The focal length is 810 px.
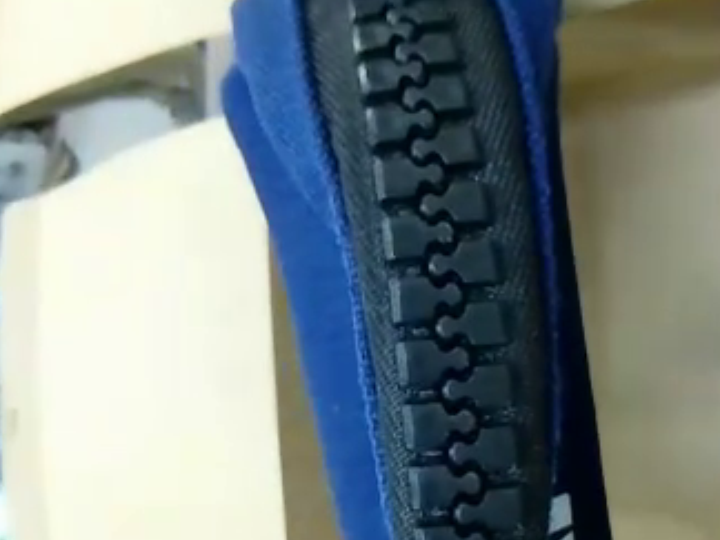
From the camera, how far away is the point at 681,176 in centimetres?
24.3

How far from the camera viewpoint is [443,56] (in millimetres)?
88

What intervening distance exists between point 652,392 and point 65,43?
28.2 centimetres

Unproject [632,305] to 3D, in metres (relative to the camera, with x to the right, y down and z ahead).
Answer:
(0.090, 0.011, 0.259)

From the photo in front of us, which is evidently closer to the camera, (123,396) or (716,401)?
(716,401)

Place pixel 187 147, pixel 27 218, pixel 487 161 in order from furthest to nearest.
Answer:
1. pixel 27 218
2. pixel 187 147
3. pixel 487 161

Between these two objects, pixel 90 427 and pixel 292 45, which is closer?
pixel 292 45

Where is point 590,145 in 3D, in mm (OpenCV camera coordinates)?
(78, -44, 271)

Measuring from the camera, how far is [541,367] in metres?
0.090

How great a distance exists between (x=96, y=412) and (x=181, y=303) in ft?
0.254

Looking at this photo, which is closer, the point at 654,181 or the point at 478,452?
the point at 478,452

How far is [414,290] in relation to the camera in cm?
8.8

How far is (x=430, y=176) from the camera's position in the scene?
3.43 inches

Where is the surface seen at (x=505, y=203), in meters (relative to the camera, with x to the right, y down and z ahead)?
(0.016, -0.007, 0.087)

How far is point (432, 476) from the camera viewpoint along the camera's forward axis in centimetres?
9.1

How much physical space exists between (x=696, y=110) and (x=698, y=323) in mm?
67

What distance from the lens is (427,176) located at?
0.087 m

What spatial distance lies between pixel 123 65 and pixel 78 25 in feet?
0.128

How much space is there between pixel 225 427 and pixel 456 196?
217mm

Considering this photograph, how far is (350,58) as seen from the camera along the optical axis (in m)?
0.092

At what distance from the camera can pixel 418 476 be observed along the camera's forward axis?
3.60 inches

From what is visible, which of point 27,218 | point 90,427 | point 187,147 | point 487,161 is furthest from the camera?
point 27,218

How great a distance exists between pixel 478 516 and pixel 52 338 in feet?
1.042
